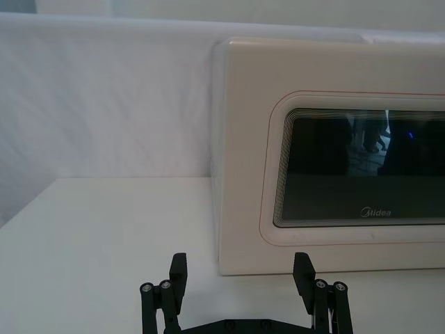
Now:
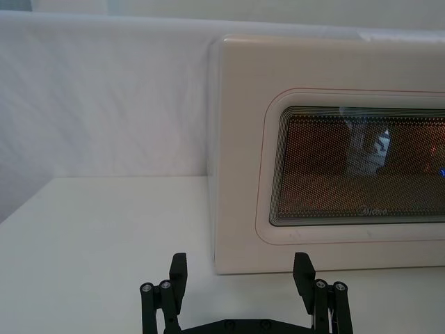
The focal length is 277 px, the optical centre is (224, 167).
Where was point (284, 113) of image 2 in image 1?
[288, 116]
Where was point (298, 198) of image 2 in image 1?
[302, 199]
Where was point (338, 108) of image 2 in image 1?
[342, 111]
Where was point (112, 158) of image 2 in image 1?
[115, 160]
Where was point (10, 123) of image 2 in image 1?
[14, 124]
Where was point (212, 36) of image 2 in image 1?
[215, 38]
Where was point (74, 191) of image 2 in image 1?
[77, 191]
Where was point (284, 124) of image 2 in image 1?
[289, 126]
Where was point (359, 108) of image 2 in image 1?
[363, 111]
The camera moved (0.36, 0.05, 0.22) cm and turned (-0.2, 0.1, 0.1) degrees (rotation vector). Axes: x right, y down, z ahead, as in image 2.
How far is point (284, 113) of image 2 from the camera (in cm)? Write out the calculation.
Same point in image 1: (288, 116)
Lens distortion: small
Corrected for the turn = (288, 116) rotated by (0.2, -0.1, -0.1) degrees = (287, 115)
Disparity in x = 287 - 284 = 3 px, too small to triangulate
Depth ≈ 23.4 cm
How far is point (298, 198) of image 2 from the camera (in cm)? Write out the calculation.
Same point in image 1: (302, 199)
Lens distortion: small
Corrected for the turn = (302, 199) rotated by (0.2, -0.1, -0.1) degrees = (302, 198)
Disparity in x = 302 - 298 = 4 px, too small to triangulate
Depth ≈ 27.6 cm
